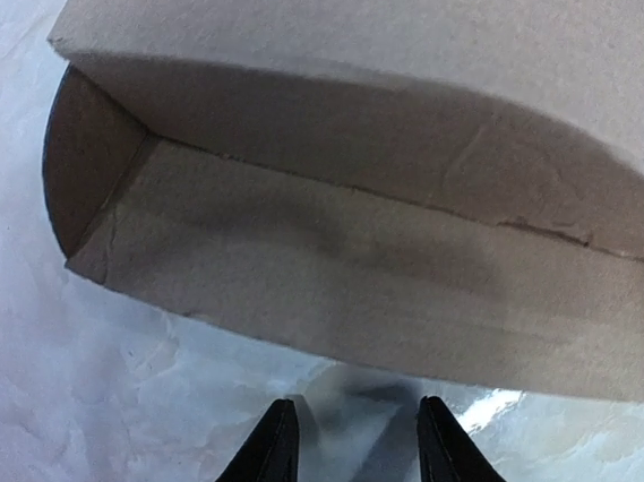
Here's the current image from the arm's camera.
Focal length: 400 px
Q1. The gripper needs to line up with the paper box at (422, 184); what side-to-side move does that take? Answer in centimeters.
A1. right: 1.5 cm

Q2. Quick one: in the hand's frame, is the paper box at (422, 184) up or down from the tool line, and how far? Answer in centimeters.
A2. up: 5.5 cm

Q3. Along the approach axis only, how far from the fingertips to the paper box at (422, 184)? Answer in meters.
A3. about 0.019 m

